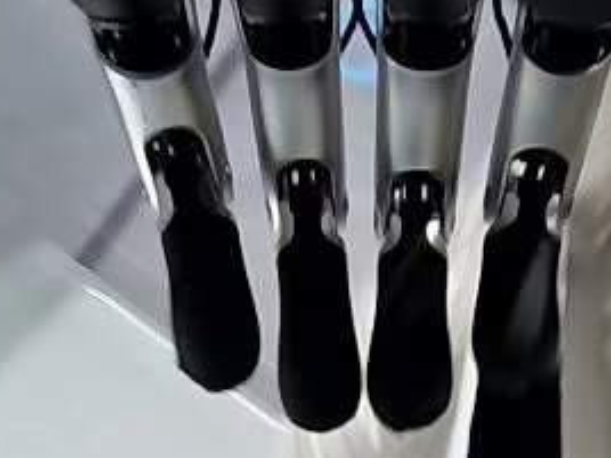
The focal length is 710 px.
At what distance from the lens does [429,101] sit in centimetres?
11.8

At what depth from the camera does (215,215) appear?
0.474 feet

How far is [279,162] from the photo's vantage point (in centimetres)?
13.4

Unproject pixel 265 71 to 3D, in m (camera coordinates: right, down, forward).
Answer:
(-0.006, -0.025, 0.126)

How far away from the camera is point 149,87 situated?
0.397 ft

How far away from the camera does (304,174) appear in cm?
13.2

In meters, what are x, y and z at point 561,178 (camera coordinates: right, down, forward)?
(0.043, -0.008, 0.119)

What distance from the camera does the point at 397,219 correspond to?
122 millimetres

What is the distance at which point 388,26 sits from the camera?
0.115 m

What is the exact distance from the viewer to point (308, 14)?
0.115m

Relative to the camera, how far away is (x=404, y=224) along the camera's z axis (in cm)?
12.1
